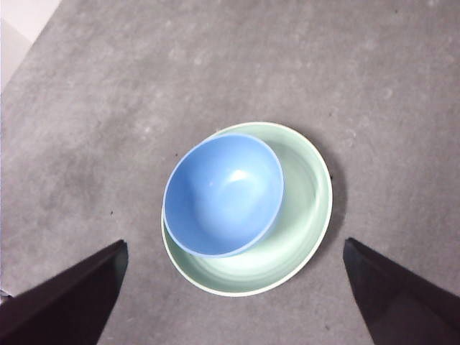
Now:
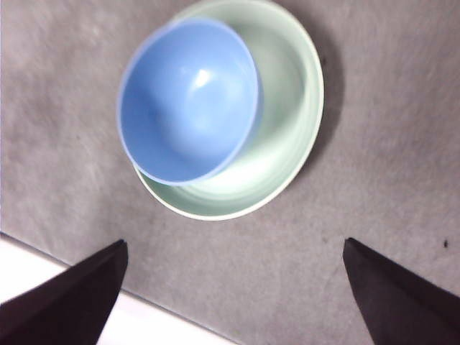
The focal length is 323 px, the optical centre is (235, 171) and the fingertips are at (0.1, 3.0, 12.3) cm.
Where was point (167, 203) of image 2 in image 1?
[186, 275]
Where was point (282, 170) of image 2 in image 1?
[293, 259]
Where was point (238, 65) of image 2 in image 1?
[268, 172]
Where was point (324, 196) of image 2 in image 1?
[329, 287]
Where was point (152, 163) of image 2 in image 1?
[184, 234]
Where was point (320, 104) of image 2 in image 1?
[330, 207]
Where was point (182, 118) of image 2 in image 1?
[213, 205]
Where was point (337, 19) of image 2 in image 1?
[342, 148]
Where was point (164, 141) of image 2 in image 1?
[196, 220]
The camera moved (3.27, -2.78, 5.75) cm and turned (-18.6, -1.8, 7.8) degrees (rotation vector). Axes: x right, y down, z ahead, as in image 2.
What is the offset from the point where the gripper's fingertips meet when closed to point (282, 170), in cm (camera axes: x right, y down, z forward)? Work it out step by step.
In image 1: (293, 259)
Lens distortion: small
With the camera's turn undone = (293, 259) rotated by (18.6, 1.8, -7.8) degrees = (306, 143)
Parallax in y = 143 - 170 = -27 px
Pixels from centre = 143 - 171 = -28 px
Depth = (focal length · move down - pixels from centre · move ahead) / parallax = (323 · (-2.78) - (-28) · 5.75) / (-27) = (-897.94 - (-161)) / (-27) = -736.94 / (-27) = 27.3 cm
Right of the camera = (x - centre x) · depth / focal length = (282 - 235) · 27.3 / 323 = 4.0 cm
Down from the camera = (y - centre y) · depth / focal length = (170 - 171) · 27.3 / 323 = -0.1 cm
From the fingertips = (right, down, depth) - fingertips = (4.0, -0.1, 27.3) - (0.1, 3.0, 12.3) = (3.9, -3.1, 15.0) cm
Between the fingers? no
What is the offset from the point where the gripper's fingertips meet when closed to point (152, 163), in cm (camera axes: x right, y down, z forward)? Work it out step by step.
In image 1: (184, 234)
Lens distortion: small
With the camera's turn undone = (184, 234) rotated by (18.6, 1.8, -7.8) degrees = (197, 134)
Parallax in x = 197 - 152 = 45 px
Pixels from centre = 197 - 235 = -38 px
Depth = (focal length · move right - pixels from centre · move ahead) / parallax = (323 · 3.27 - (-38) · 5.75) / 45 = (1056.21 - (-218.5)) / 45 = 1274.71 / 45 = 28.3 cm
Right of the camera = (x - centre x) · depth / focal length = (152 - 235) · 28.3 / 323 = -7.3 cm
Down from the camera = (y - centre y) · depth / focal length = (163 - 171) · 28.3 / 323 = -0.7 cm
From the fingertips = (right, down, depth) - fingertips = (-7.3, -0.7, 28.3) - (0.1, 3.0, 12.3) = (-7.4, -3.7, 16.0) cm
Between the fingers? no
